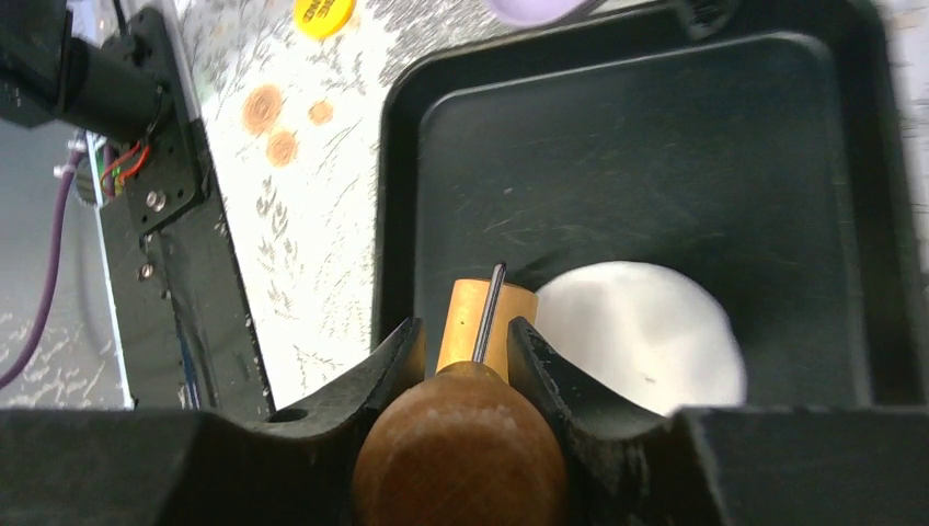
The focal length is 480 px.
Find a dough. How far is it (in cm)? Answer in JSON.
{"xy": [630, 320], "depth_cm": 21.9}
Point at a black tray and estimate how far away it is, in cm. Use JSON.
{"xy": [595, 141], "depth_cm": 25.3}
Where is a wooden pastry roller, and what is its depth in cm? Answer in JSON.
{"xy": [459, 465], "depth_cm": 7.1}
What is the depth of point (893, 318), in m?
0.187
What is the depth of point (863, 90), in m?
0.201
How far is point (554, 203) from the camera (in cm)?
25.6
